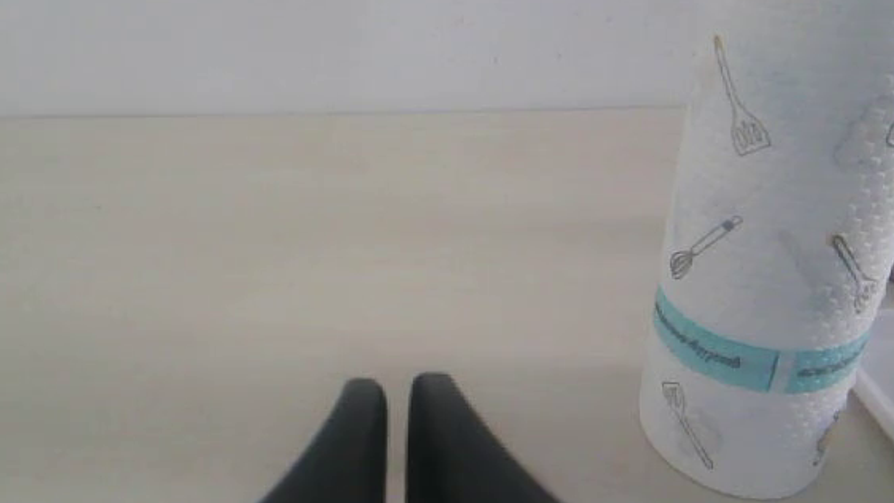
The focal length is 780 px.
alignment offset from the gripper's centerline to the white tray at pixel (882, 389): right: 23 cm / down: 12 cm
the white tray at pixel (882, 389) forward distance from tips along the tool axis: 23 cm
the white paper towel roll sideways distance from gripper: right: 13 cm
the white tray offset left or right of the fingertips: right: 23 cm
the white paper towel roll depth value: 26 cm
